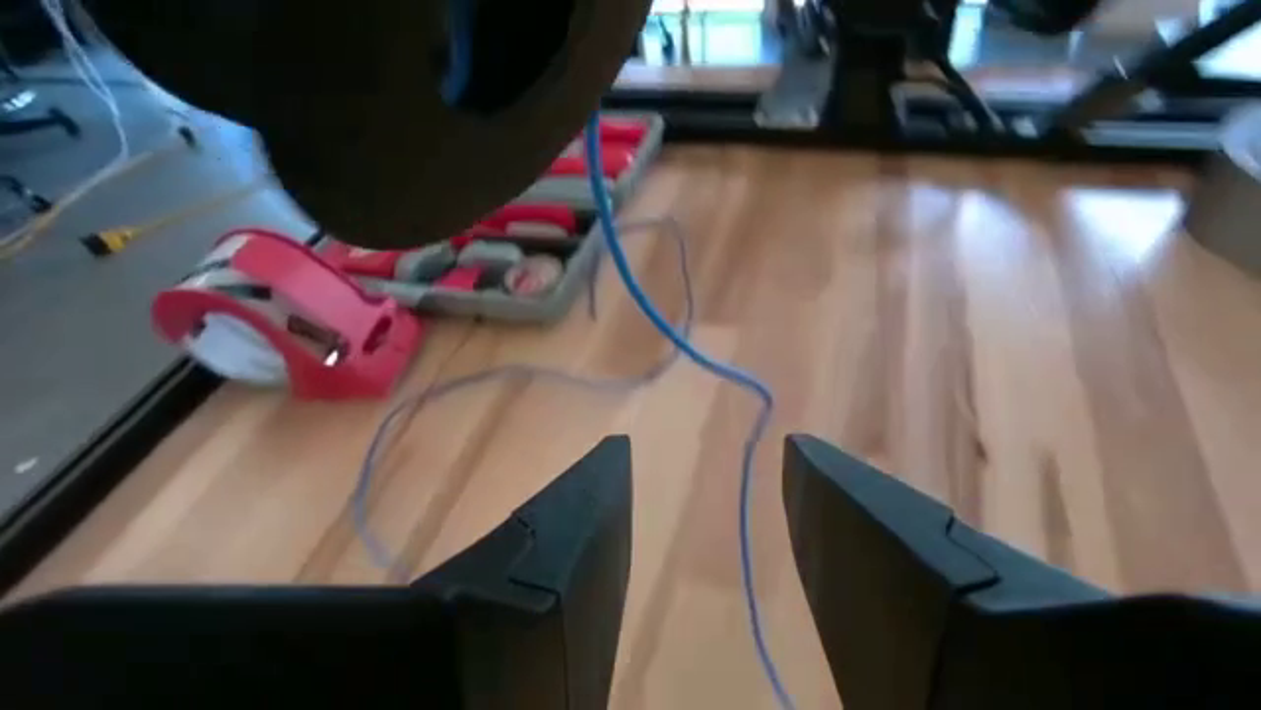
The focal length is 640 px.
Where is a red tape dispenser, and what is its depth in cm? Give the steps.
Location: (268, 316)
Opposite edges: (198, 271), (391, 389)
Apparent size = sqrt((391 - 198)^2 + (389 - 271)^2) = 226 px
Real size: about 11.8 cm
Distance from the camera = focal length * real size / apparent size = 640 * 11.8 / 226 = 33.4 cm
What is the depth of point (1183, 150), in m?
0.437
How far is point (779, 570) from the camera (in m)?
0.275
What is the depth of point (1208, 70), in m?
0.473
